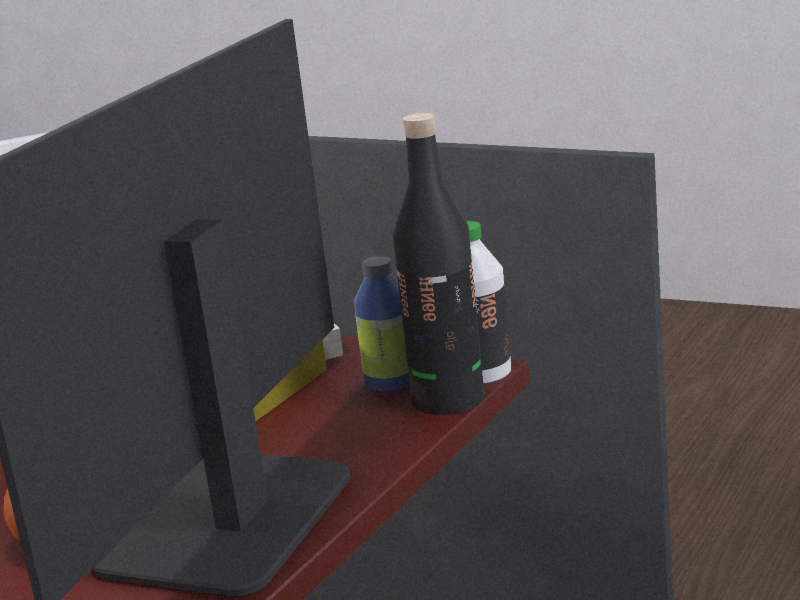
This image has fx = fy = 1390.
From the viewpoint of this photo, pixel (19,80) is 4.75 metres away.
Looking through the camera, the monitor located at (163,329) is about 1.13 metres away.
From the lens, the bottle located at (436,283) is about 1.35 metres away.
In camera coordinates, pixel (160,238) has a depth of 1.12 metres.
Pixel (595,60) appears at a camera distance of 3.80 metres.
